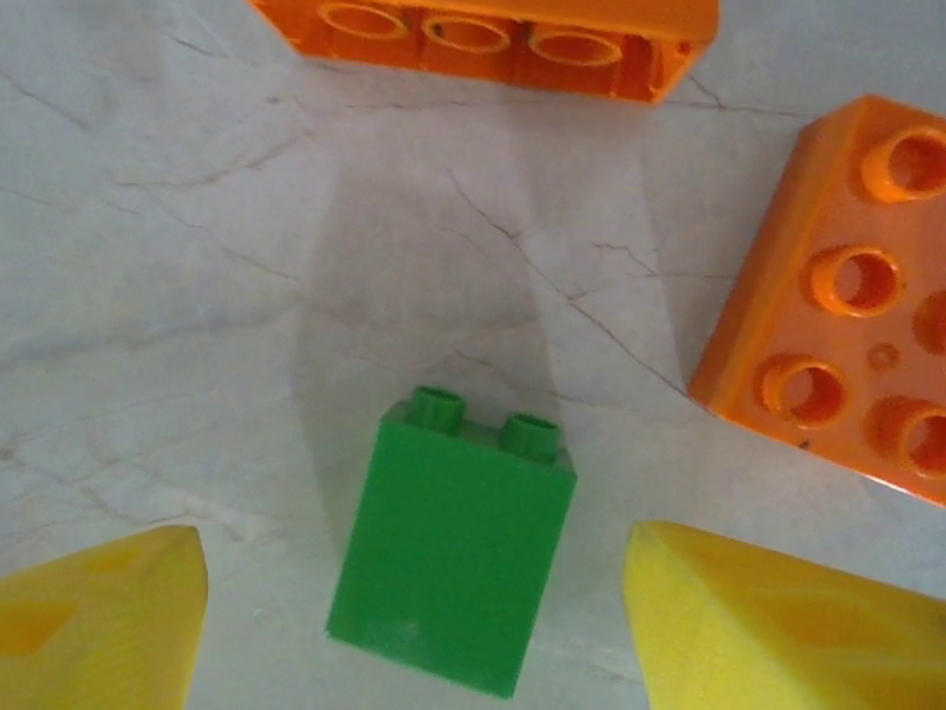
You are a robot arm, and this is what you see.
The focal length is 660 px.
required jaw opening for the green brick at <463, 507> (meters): 0.030
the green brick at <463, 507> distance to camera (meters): 0.102
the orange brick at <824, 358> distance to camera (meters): 0.088
